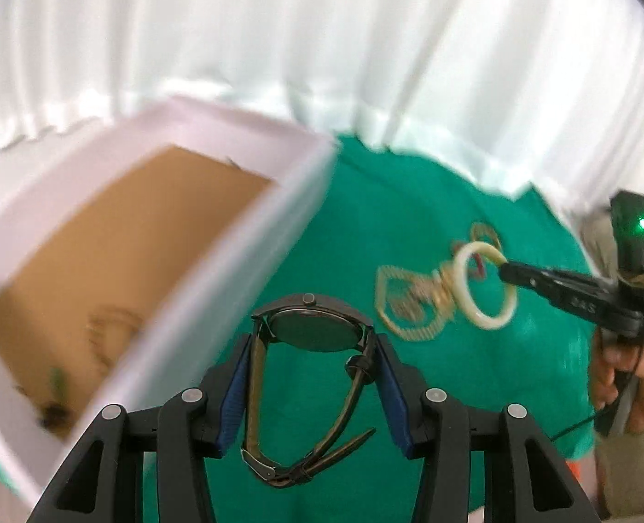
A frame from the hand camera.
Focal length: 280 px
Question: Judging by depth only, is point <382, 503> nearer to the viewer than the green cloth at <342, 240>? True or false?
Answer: True

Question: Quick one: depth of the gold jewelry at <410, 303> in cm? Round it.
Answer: Approximately 33 cm

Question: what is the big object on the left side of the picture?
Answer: it's an open white box with a brown bottom.

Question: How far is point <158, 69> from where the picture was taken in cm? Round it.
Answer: Approximately 44 cm

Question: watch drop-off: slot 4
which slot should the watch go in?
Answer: the watch should go in slot 4.

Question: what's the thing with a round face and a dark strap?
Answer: watch

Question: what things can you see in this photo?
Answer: there's a watch, a white box, a green cloth, a cream ring, a beaded gold-colored loop, white curtains, black grippers and part of a person's hand.

